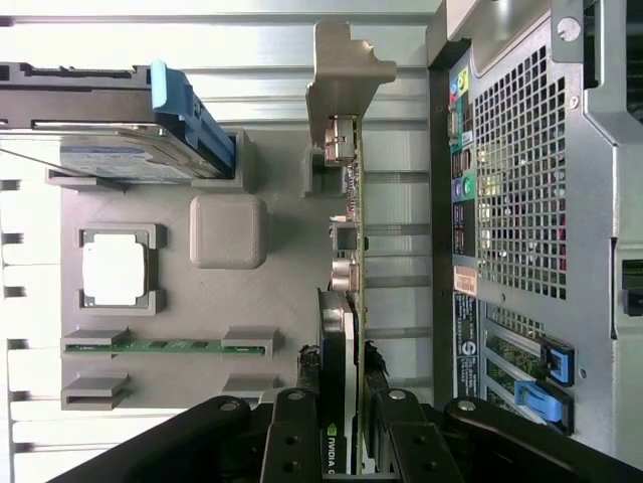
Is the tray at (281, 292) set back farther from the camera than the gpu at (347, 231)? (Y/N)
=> Y.
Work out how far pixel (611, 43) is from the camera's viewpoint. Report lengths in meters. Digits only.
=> 0.147
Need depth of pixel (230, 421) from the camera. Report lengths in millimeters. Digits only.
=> 93
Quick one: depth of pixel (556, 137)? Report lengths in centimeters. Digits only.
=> 16.3
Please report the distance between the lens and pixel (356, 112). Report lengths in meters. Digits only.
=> 0.137
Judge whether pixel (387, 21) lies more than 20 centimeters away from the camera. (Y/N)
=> Y.
